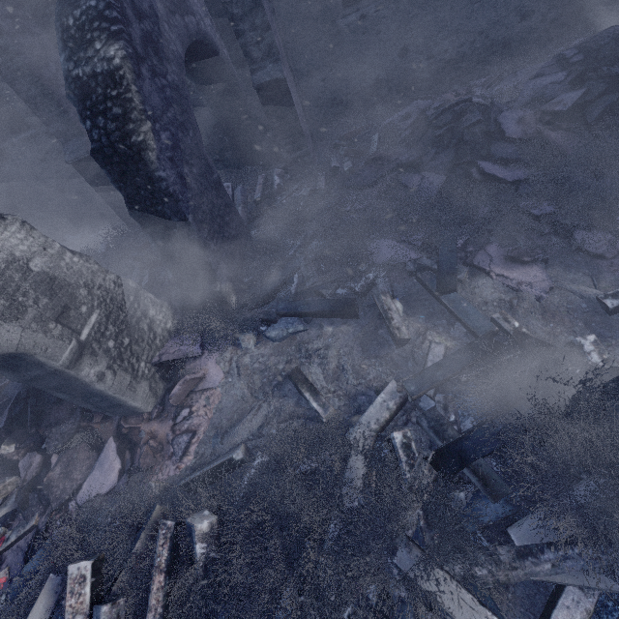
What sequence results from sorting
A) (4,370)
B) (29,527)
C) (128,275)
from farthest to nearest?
(128,275) > (29,527) > (4,370)

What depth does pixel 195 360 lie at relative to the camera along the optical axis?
4.70 metres

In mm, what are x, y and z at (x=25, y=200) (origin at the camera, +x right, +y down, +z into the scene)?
(-7911, -3032, 8625)

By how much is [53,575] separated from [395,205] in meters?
6.10

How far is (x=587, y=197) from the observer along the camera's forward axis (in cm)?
401

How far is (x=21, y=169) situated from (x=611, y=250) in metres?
12.2

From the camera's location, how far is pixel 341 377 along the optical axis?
392 cm

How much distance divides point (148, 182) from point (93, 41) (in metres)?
1.53

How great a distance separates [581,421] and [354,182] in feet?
16.0

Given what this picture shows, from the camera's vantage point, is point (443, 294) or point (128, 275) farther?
point (128, 275)

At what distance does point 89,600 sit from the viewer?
2.84m

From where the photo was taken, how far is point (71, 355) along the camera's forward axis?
3.41m

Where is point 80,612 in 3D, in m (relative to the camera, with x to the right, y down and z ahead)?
(-2.07, 2.74, 2.80)

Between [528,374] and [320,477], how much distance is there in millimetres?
2271

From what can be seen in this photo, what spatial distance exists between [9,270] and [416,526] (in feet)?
14.7

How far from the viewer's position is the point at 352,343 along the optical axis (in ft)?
13.6

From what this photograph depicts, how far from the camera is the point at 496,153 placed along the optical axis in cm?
481

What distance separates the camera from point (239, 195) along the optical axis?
21.7 ft

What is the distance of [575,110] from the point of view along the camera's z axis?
4867 mm

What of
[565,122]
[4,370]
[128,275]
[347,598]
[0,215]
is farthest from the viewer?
[128,275]

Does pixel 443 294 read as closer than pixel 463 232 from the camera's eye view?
Yes

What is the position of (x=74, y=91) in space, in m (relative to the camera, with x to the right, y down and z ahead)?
(-2.76, -2.56, 3.64)

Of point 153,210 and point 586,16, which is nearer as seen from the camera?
point 153,210
